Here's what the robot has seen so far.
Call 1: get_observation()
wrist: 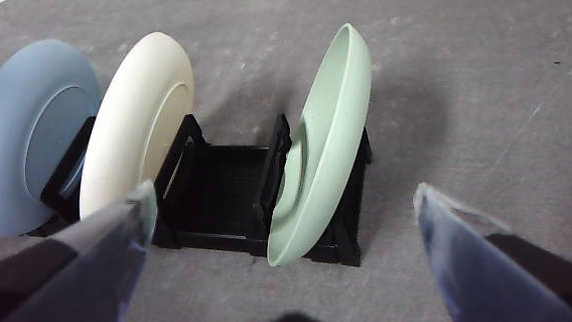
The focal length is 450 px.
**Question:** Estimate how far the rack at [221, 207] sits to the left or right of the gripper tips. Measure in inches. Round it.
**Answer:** Estimate: 3 inches to the left.

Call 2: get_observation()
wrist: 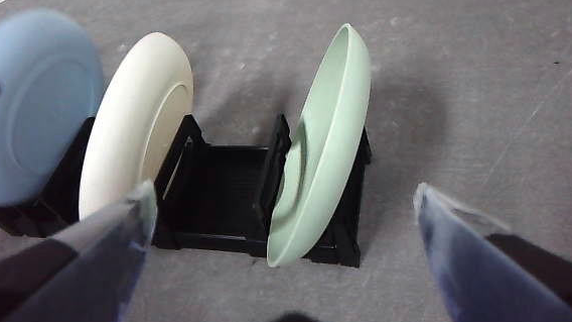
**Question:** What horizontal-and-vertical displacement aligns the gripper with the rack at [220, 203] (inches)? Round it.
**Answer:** I'd say 3 inches to the left and 7 inches down.

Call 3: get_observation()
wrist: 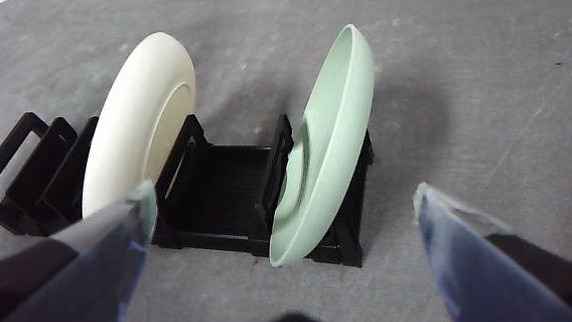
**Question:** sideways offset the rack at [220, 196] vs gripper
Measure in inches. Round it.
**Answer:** 3 inches to the left, more or less.

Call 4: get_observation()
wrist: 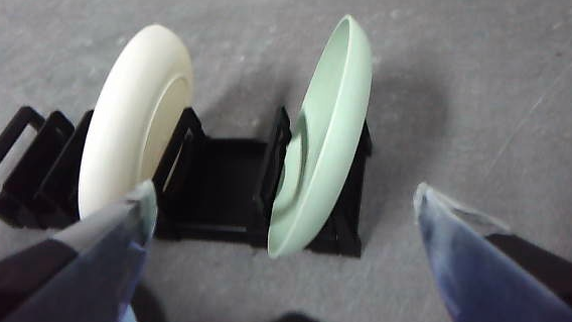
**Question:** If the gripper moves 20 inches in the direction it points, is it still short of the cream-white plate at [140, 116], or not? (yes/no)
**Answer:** No

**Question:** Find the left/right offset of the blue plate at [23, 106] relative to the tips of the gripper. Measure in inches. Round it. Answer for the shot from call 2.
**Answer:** 9 inches to the left, roughly.

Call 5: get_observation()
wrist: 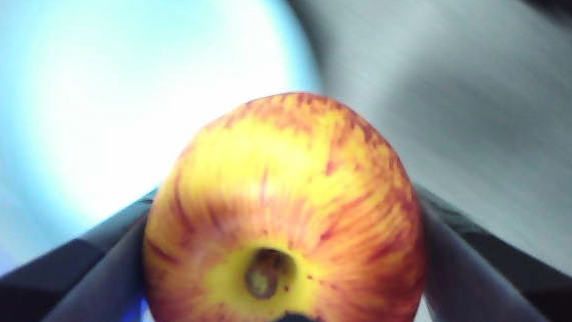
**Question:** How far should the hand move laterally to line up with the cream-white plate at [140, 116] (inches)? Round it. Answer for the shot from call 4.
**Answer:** Just about 4 inches to the left.

